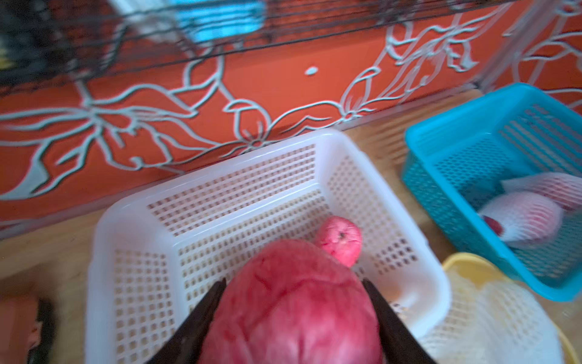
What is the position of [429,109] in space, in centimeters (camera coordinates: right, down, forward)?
(35.1, -16.1, 53.0)

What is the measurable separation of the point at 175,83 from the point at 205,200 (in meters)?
0.159

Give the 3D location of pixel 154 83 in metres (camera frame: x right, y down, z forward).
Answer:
(-0.188, -0.116, 0.273)

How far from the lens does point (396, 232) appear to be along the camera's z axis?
271 millimetres

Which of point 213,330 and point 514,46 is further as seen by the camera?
point 514,46

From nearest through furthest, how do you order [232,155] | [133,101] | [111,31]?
[111,31]
[133,101]
[232,155]

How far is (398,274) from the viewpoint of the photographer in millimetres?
278

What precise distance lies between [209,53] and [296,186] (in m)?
0.231

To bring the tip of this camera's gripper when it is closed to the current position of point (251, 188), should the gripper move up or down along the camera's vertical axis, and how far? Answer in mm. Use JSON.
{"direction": "up", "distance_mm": 32}

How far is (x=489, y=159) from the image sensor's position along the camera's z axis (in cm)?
45.0

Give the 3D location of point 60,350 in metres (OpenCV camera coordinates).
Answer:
(-0.298, 0.209, 0.260)

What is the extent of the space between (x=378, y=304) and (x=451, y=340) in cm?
27.0

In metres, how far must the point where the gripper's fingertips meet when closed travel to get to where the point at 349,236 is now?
0.200

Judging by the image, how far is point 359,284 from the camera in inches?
3.21

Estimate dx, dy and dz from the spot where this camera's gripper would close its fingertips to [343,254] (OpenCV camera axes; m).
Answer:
(0.066, 0.047, 0.178)

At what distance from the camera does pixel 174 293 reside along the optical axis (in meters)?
0.289

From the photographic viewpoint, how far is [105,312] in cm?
19.9

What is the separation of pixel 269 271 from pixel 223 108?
32.1 cm

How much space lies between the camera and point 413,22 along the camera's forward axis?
37.1 centimetres

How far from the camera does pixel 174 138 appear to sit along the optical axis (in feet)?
1.139

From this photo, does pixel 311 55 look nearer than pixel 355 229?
No

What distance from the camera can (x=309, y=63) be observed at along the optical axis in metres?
0.347

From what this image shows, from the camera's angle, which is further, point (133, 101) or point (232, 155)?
point (232, 155)

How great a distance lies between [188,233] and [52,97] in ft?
0.732

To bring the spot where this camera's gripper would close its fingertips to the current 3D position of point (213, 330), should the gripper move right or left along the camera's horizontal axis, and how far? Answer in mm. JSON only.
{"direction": "left", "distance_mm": 27}

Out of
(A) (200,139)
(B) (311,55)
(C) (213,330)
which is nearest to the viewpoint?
(C) (213,330)

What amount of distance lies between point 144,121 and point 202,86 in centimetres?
10.0
